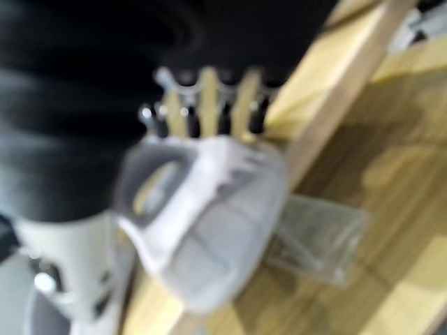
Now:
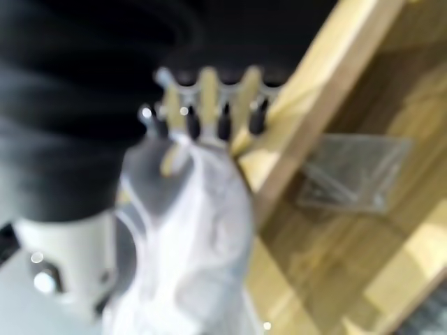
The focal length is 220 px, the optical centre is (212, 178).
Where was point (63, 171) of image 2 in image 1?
on the gripper
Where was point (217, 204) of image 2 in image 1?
moved
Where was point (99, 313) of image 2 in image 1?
on the gripper
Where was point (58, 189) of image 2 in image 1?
on the gripper
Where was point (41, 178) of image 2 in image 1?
on the gripper
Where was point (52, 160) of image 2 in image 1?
on the gripper
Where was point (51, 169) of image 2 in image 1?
on the gripper
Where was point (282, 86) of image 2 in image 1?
on the gripper
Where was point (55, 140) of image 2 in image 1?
on the gripper
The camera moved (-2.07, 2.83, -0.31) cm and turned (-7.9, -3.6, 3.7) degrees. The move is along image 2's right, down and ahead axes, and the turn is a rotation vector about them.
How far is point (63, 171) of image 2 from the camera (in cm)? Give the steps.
Same point in image 1: it moves with the camera, so can't triangulate
Depth ≈ 6.7 cm
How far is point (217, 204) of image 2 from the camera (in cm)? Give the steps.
Same point in image 1: it moved, so can't triangulate
Depth ≈ 12.3 cm
